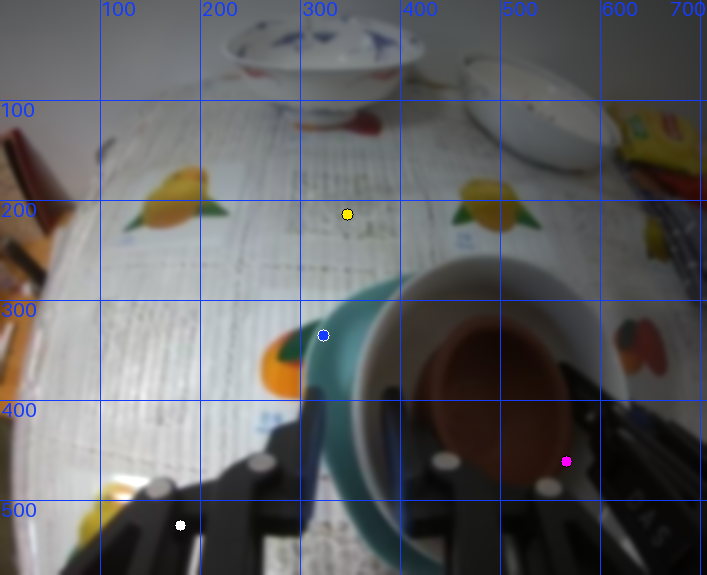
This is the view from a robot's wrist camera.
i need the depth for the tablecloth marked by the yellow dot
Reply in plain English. The camera is 23.3 centimeters from the tablecloth marked by the yellow dot.
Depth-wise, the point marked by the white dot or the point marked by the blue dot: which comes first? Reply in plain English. Going with the point marked by the white dot.
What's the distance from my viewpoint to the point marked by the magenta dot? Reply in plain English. It's roughly 11.4 centimeters from the lens.
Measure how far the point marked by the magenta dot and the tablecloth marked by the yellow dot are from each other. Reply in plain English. Roughly 19.9 centimeters.
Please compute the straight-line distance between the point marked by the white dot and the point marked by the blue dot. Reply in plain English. Around 9.9 centimeters, point to point.
